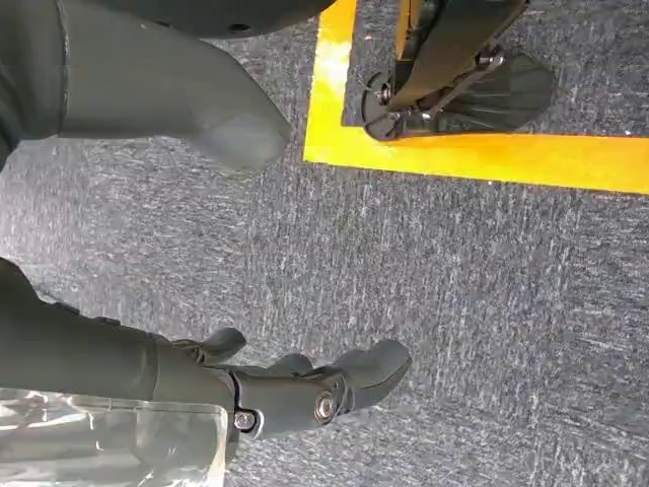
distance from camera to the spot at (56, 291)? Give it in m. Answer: ~1.027 m.
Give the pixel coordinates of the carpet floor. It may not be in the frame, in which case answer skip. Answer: (470, 305)
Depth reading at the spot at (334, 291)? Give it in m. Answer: ~0.676 m.
